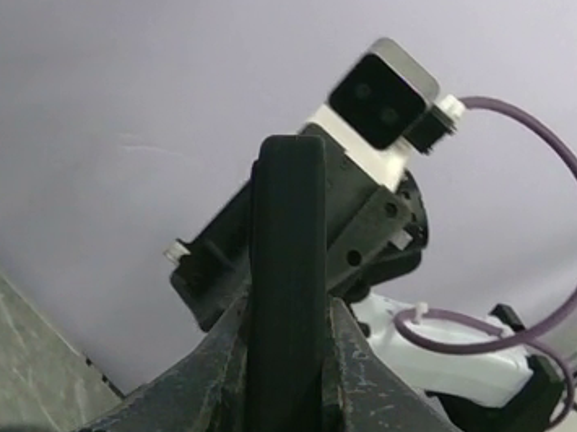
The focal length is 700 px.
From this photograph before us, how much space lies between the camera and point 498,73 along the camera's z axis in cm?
81.5

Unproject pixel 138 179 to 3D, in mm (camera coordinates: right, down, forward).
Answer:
(-173, -42, 829)

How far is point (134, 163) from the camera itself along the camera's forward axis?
2.698 feet

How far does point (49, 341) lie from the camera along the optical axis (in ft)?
2.62

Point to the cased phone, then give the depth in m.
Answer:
(285,237), 0.115 m

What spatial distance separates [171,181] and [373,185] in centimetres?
52.4

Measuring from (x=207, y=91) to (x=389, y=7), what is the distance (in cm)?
22.5

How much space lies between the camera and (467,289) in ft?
3.00

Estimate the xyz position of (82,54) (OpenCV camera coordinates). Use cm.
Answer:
(-22.4, -17.7, 78.1)

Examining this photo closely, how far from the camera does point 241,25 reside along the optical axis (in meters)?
0.78

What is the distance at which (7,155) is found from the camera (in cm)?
81.4

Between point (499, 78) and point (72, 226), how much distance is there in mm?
535

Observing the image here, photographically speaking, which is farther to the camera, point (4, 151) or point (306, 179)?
point (4, 151)

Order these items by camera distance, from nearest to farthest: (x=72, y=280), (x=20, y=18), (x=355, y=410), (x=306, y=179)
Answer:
(x=355, y=410) < (x=306, y=179) < (x=20, y=18) < (x=72, y=280)

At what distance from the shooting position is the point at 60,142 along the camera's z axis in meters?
0.81

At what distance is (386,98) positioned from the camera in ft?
1.13

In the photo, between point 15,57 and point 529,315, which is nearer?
point 15,57
